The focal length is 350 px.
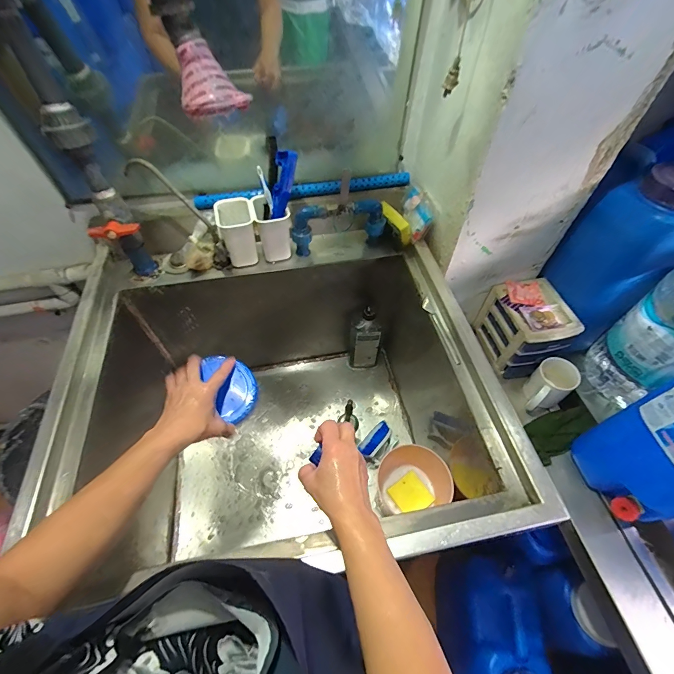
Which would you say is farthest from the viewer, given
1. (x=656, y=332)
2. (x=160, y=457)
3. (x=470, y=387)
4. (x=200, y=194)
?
(x=200, y=194)

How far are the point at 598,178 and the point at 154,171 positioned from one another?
2.650 ft

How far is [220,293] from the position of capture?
79.7 centimetres

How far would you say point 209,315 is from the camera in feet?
2.790

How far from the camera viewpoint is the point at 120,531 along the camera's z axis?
1.289 feet

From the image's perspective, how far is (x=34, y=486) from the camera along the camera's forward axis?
475mm

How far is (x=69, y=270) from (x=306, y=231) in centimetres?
61.0

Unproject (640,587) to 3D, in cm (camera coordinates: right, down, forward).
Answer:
(54.4, 45.0, 62.3)

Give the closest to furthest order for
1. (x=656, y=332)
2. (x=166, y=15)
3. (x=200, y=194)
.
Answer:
(x=166, y=15) < (x=656, y=332) < (x=200, y=194)

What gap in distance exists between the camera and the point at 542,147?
0.566m

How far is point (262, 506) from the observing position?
0.852 m

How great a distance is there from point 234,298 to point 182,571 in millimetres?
653

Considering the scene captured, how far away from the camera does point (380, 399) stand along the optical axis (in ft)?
3.342

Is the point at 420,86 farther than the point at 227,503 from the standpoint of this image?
No

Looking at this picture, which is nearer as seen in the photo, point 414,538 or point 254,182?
point 414,538

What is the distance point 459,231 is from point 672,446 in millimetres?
474

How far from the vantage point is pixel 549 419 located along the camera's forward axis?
0.772 m

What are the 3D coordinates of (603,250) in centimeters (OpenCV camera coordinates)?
(52.6, -17.0, 68.6)

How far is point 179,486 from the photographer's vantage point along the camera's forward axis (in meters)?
0.872

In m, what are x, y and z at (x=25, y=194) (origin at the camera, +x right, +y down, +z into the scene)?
(-0.613, -0.281, 0.684)

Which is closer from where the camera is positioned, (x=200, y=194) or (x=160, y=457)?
(x=160, y=457)

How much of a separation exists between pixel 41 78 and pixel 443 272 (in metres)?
0.818

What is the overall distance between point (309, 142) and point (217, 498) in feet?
2.853
